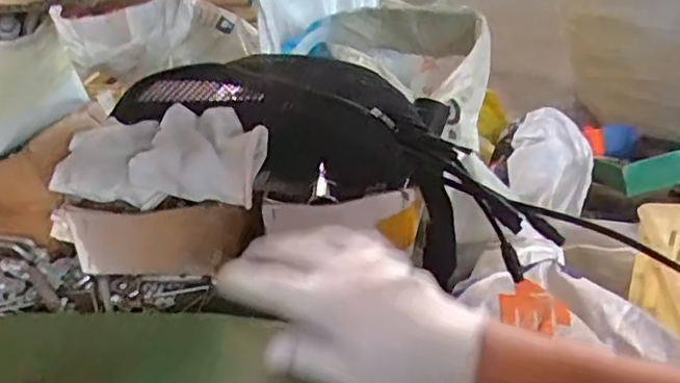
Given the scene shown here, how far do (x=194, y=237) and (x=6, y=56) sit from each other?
7.38 inches

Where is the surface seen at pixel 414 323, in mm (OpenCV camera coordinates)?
(41, 72, 354)

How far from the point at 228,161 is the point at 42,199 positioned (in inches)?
6.09

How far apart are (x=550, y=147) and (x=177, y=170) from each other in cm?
76.8

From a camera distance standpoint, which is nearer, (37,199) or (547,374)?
(547,374)

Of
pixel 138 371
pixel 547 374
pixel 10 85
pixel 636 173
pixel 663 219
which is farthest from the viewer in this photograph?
pixel 636 173

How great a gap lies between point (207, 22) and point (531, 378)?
48.30 inches

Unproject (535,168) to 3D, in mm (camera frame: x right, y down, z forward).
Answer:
(319, -38, 1056)

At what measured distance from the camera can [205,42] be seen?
1.41 metres

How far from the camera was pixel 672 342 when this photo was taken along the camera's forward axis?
569mm

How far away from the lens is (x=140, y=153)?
514mm

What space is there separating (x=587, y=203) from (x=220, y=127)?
858 millimetres

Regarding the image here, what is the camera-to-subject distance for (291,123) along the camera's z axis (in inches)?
21.21

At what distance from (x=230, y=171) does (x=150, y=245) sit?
0.278ft

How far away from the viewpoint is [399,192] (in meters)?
0.51

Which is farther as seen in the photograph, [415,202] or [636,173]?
[636,173]

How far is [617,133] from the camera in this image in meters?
1.20

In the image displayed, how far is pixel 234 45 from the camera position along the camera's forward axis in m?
1.43

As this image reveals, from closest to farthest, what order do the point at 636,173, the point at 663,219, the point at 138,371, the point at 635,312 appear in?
the point at 138,371
the point at 635,312
the point at 663,219
the point at 636,173

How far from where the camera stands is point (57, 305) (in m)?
0.50

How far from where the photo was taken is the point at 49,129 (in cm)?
52.7

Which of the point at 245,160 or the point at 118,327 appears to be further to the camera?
the point at 245,160

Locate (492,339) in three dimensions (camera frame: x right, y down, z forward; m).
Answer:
(0.083, 0.081, 0.354)
